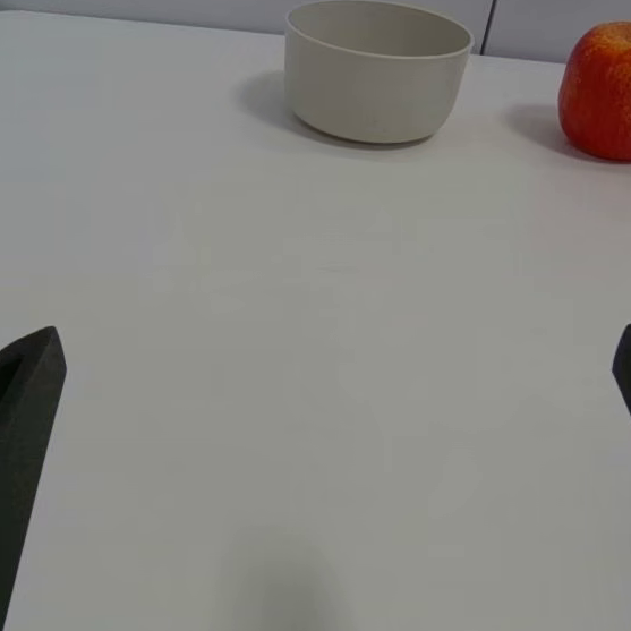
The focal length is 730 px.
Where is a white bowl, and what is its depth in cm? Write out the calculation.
Pixel: (371, 82)
Edges: (286, 61), (460, 82)
Size in pixels = sqrt((460 - 286)^2 + (82 - 61)^2) = 175 px
Real size ≈ 10.0 cm
Distance = focal length * real size / size in pixels = 730 * 10.0 / 175 = 41.7 cm
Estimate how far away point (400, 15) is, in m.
0.469
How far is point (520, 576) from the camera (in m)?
0.215
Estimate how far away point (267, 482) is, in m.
0.234
